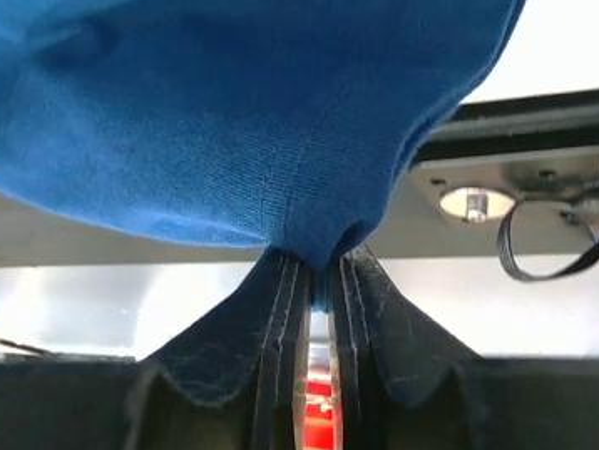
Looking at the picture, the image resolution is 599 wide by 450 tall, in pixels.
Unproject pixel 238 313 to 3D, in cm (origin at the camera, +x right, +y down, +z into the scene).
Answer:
(-0.9, 1.3, 9.7)

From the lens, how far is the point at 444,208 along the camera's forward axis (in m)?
0.257

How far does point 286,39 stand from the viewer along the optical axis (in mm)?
157

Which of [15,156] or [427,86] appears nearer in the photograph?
[427,86]

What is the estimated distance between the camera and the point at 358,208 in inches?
5.35

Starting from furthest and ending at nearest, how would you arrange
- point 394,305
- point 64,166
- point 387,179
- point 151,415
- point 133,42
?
point 64,166, point 133,42, point 387,179, point 394,305, point 151,415

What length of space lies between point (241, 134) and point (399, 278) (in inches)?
10.06

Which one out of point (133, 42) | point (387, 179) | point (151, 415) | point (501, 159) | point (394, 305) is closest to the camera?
point (151, 415)

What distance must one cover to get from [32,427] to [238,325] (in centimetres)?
6.1

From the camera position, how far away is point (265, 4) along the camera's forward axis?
153 millimetres

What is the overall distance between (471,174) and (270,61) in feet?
0.320

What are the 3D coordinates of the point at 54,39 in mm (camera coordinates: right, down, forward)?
(-67, -51, 178)

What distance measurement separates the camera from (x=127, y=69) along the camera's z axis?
17.1 cm

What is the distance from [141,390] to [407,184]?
8.66 inches

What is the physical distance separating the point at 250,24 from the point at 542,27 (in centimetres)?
7.3

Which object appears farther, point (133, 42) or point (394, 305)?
point (133, 42)

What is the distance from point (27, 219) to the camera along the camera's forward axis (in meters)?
0.391

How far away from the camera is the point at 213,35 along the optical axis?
6.39 inches

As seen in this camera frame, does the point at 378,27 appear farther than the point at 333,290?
Yes

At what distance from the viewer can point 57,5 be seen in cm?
16.9

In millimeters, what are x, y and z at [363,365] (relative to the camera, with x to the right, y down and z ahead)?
(7, 16, 77)

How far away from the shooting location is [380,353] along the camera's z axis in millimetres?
81

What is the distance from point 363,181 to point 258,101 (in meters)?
0.035
